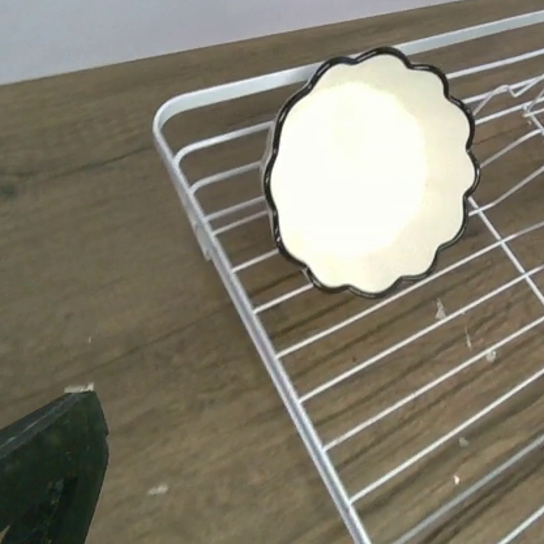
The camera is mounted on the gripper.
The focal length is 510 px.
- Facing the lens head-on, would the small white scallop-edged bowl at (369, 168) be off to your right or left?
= left
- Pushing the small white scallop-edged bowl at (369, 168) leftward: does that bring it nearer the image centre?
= yes
